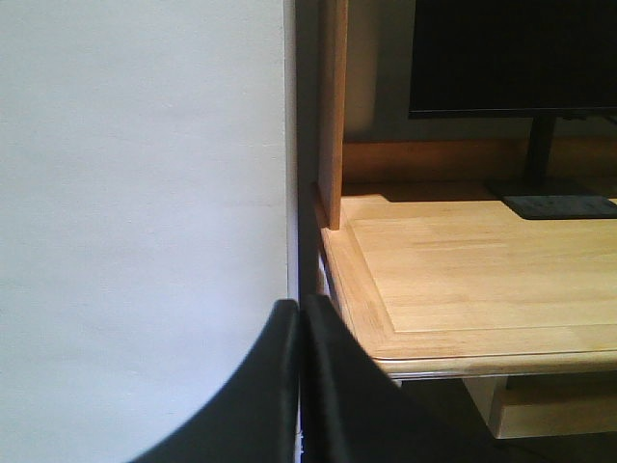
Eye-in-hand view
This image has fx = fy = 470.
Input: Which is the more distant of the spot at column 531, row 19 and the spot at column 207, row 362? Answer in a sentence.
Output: Measured from the camera, the farther of the spot at column 531, row 19 and the spot at column 207, row 362 is the spot at column 207, row 362.
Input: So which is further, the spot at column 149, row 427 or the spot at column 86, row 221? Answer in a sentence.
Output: Of the two, the spot at column 149, row 427 and the spot at column 86, row 221, the farther is the spot at column 149, row 427.
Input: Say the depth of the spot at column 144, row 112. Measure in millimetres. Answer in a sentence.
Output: The distance between the camera and the spot at column 144, row 112 comes out to 668 mm.
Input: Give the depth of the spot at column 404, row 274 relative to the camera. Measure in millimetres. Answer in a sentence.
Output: As far as I can tell, the spot at column 404, row 274 is 605 mm from the camera.
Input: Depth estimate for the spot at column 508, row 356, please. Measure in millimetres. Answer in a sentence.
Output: From where the picture was taken, the spot at column 508, row 356 is about 460 mm away.
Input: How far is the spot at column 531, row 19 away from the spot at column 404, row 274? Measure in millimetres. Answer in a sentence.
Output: Measured point to point, the spot at column 531, row 19 and the spot at column 404, row 274 are 429 mm apart.
